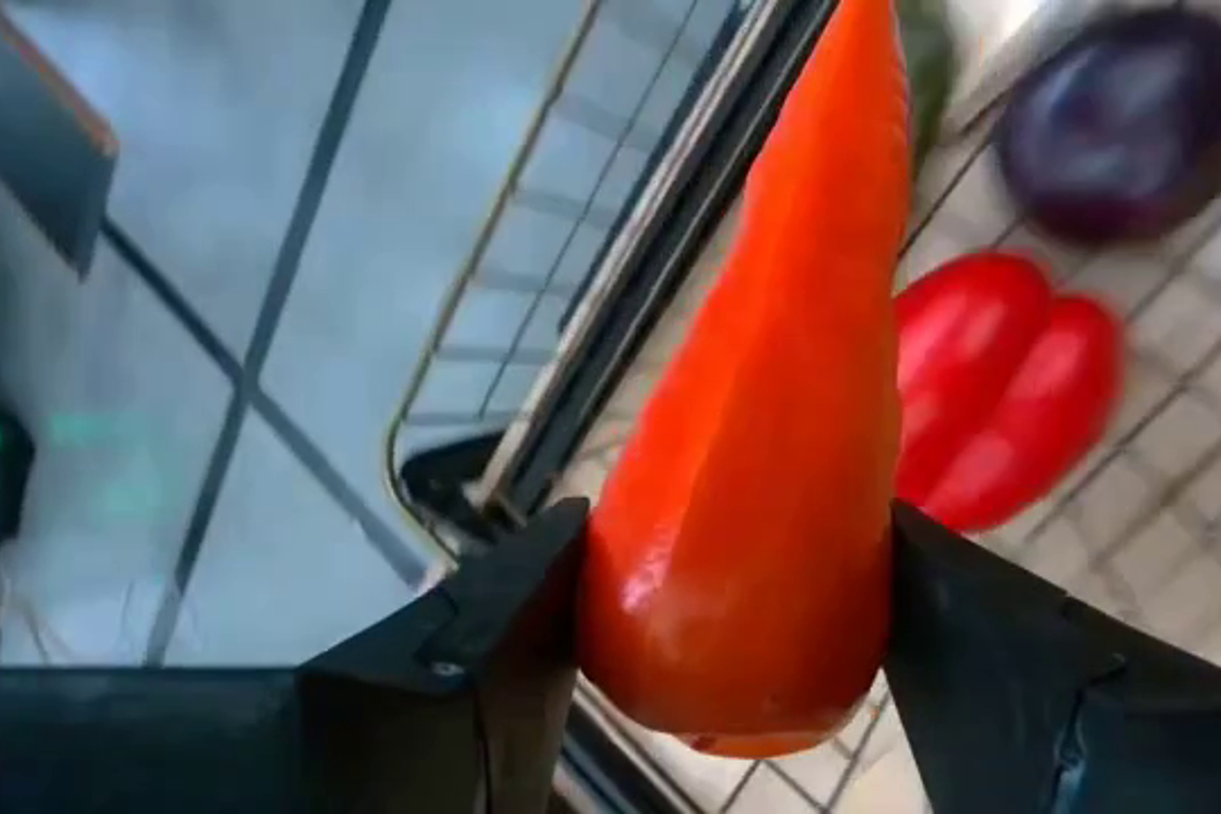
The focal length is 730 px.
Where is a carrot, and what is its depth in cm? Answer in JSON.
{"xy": [735, 568], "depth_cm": 8.1}
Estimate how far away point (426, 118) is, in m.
1.451
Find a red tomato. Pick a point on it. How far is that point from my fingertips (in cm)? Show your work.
Where the fingertips would meet: at (727, 542), depth ~ 11.0 cm
Red tomato: at (1011, 358), depth ~ 20.6 cm
Forward = object depth - fingertip depth = 20.6 - 11.0 = 9.6 cm
Right of the fingertips ~ 9.0 cm
Down from the fingertips ~ -3.5 cm
Distance = sqrt(forward**2 + right**2 + down**2) = sqrt(9.6**2 + 9.0**2 + (-3.5)**2) = 13.6 cm
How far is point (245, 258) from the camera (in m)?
1.768
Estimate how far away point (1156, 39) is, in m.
0.196
